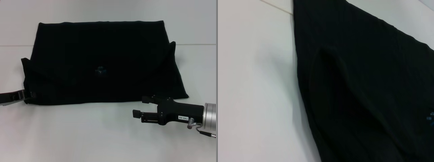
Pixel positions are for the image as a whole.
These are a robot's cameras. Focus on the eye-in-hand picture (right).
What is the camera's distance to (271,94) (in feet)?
0.707

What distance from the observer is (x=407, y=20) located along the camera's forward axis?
67.0cm

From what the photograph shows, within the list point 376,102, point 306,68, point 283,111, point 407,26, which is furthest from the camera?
point 407,26

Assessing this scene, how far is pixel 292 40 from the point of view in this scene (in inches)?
11.35

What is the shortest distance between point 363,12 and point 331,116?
0.324 meters

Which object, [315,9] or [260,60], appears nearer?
[260,60]

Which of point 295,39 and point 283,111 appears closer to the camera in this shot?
point 283,111

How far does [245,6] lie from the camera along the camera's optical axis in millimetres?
277

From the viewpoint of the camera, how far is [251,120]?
18.7 centimetres

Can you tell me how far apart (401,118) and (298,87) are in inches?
6.75

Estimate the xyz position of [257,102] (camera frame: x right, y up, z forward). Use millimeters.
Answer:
(-65, -20, 202)

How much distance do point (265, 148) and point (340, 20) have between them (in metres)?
0.288

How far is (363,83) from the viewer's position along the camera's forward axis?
314 millimetres

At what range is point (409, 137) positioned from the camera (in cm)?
29.3

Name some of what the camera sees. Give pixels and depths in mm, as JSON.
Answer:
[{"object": "shirt", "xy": [359, 88], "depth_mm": 292}]

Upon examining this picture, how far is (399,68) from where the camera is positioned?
41.4cm

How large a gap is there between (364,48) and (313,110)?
202 mm

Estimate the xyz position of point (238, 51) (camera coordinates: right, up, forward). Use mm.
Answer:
(-92, 34, 226)
